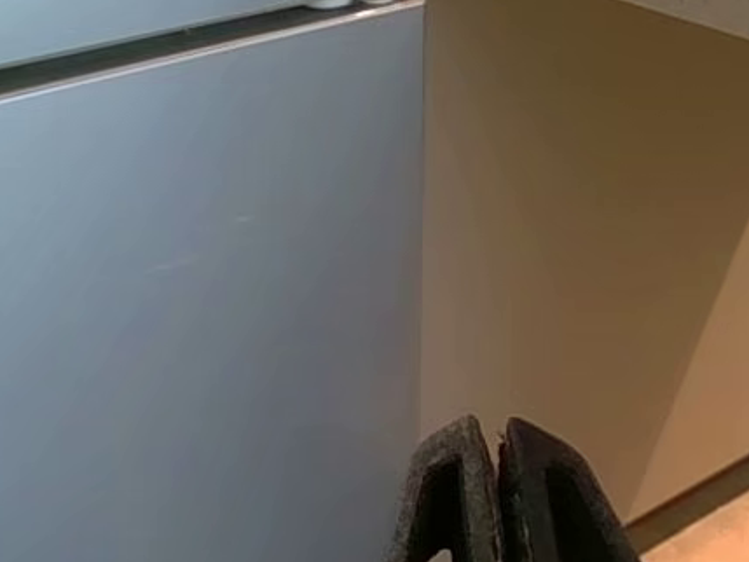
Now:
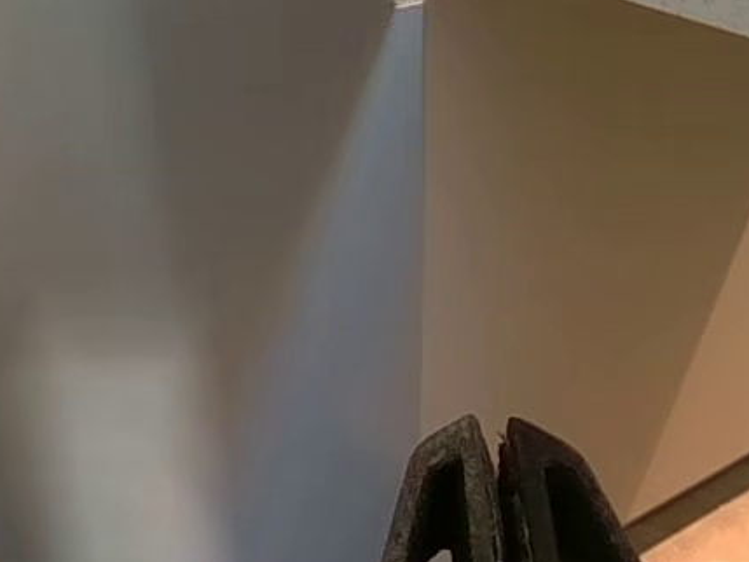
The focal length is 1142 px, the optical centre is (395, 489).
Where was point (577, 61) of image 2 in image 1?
[576, 63]
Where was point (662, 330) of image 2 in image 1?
[661, 332]
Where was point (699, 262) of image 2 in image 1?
[698, 264]
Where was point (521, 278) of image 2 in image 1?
[520, 279]
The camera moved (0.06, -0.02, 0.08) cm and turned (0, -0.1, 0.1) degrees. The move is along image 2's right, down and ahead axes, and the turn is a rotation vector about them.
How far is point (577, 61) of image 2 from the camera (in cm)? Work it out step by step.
Match in image 1: (576, 63)
Lens distortion: small
Corrected for the turn = (576, 63) rotated by (0, 0.1, -0.1) degrees = (577, 63)
Shift in y = 63 - 61 = 2 px, too small to triangulate
Depth ≈ 93.1 cm
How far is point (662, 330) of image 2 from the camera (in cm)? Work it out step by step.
Match in image 1: (661, 332)
Lens distortion: small
Corrected for the turn = (661, 332) rotated by (0, 0.1, -0.1) degrees = (663, 331)
Shift in x = 663 - 662 = 1 px, too small to triangulate
Depth ≈ 121.5 cm
